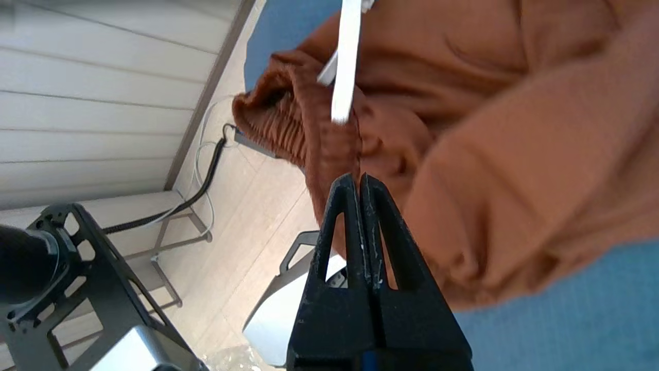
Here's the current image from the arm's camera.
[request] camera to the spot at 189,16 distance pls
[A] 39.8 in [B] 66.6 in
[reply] A
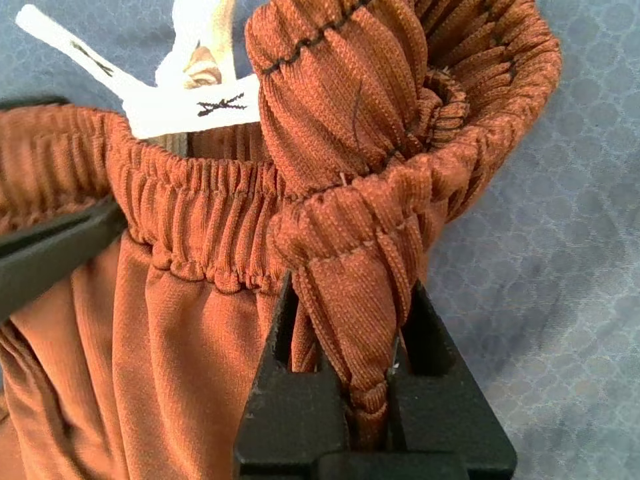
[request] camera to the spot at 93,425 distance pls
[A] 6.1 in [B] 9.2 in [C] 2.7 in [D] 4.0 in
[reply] A
